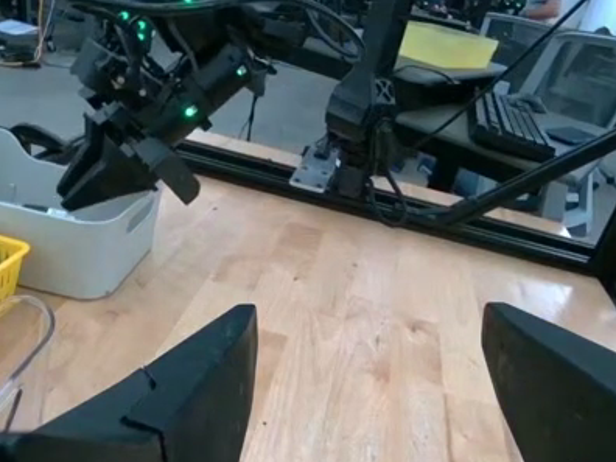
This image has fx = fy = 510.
How far away does the spot at pixel (70, 405) sit from the point where this was shot? Use centimetres.
Answer: 34.4 cm
In the actual world, the spot at pixel (120, 150) is how far from the spot at pixel (291, 413)? Use centimetres.
Answer: 25.2 cm
From the camera, how far is the spot at pixel (120, 150)? Use centimetres.
Answer: 42.0 cm
Quick one: depth of the spot at pixel (291, 413)? Use centimetres.
Answer: 37.3 cm
Between the spot at pixel (45, 416) and the spot at pixel (178, 299), what's closest to the camera?
Answer: the spot at pixel (45, 416)
